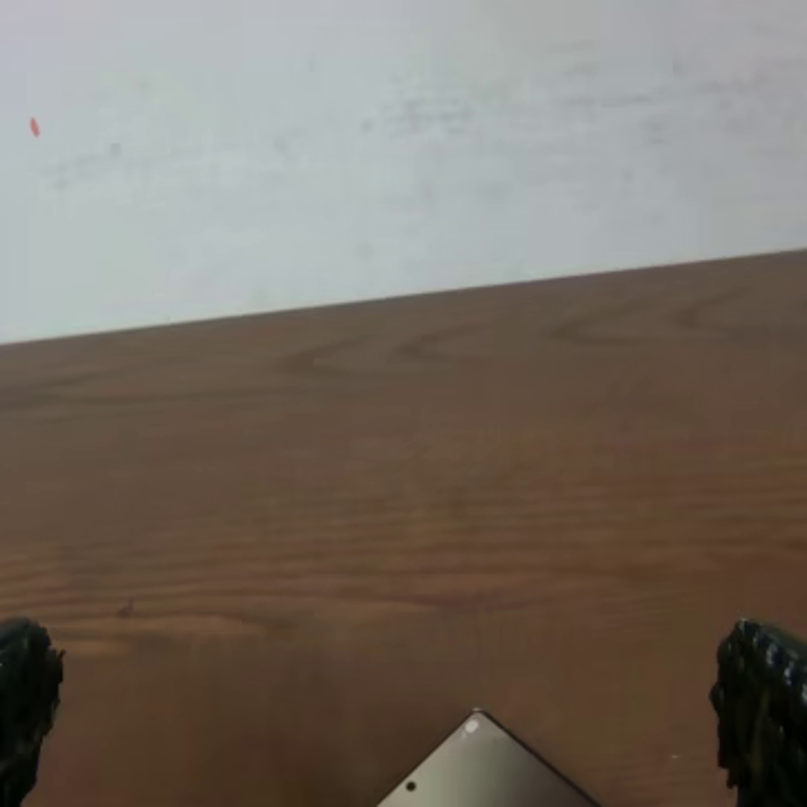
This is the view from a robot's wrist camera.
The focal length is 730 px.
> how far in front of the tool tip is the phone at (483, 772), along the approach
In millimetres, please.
approx. 93 mm
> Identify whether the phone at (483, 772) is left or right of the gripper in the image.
right
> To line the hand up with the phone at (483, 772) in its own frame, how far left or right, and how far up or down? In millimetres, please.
31 mm right / 145 mm down
